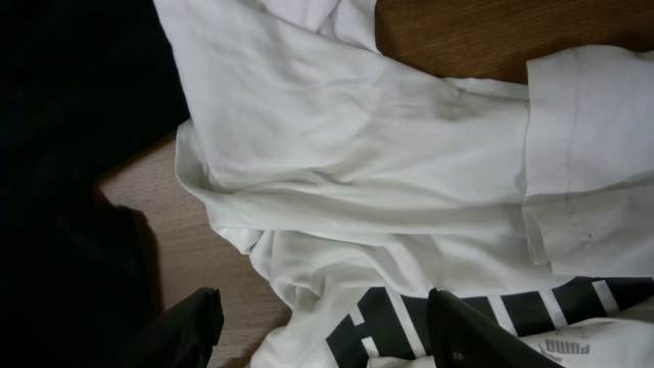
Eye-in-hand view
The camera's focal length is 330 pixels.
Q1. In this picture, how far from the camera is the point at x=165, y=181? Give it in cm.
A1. 24.7 cm

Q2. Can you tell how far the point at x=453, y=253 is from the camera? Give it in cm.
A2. 19.8 cm

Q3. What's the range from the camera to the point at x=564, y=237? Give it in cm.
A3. 17.0 cm

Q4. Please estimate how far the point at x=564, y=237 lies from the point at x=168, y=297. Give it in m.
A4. 0.268 m

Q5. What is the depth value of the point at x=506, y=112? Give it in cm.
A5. 18.5 cm

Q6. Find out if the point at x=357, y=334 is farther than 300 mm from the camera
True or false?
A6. false

